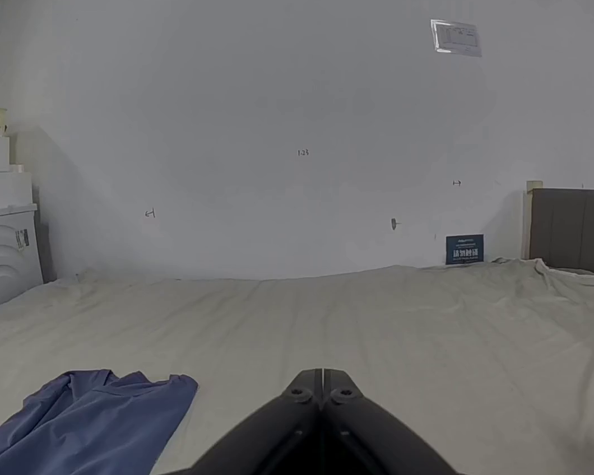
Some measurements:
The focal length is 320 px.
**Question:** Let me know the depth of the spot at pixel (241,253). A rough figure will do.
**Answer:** Approx. 123 centimetres

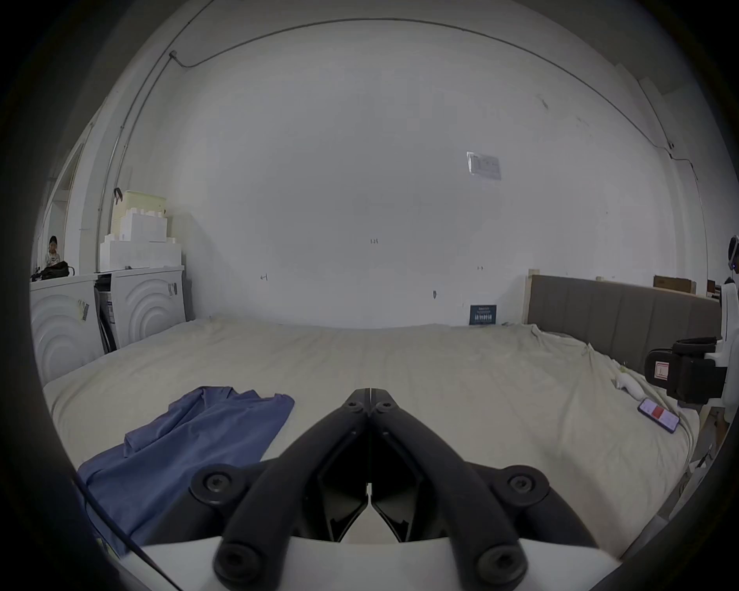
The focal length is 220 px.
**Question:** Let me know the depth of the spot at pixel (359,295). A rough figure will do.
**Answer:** Approx. 120 centimetres

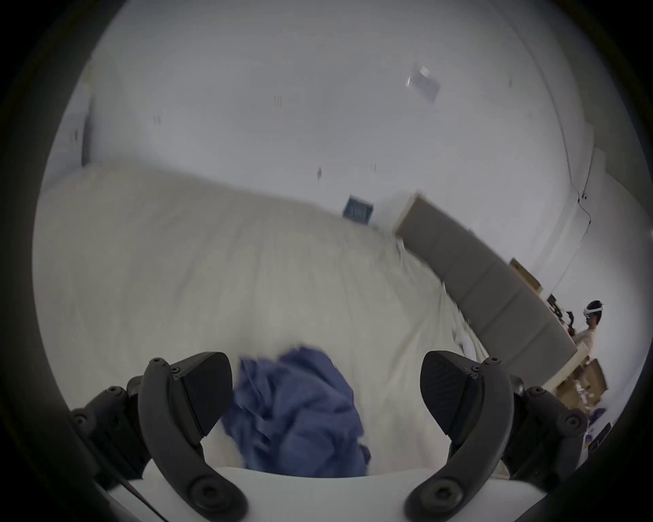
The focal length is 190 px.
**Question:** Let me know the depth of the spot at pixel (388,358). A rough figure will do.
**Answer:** Approx. 41 centimetres

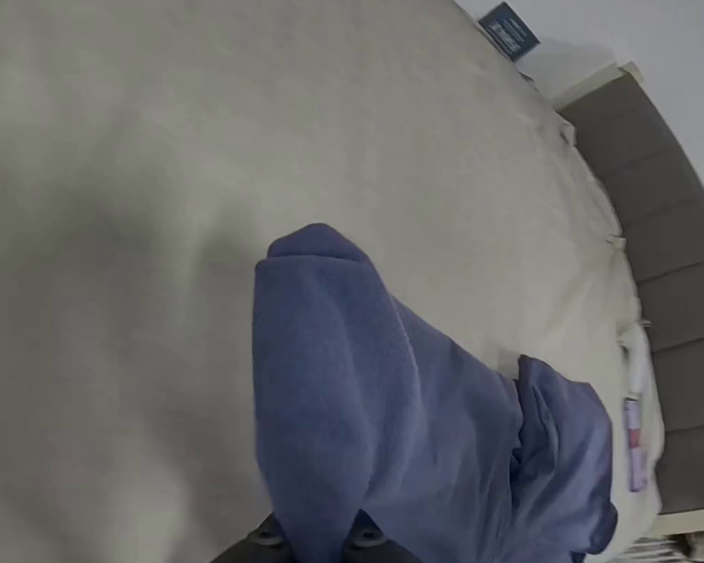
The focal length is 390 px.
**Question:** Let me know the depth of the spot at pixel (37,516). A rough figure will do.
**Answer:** Approx. 9 centimetres

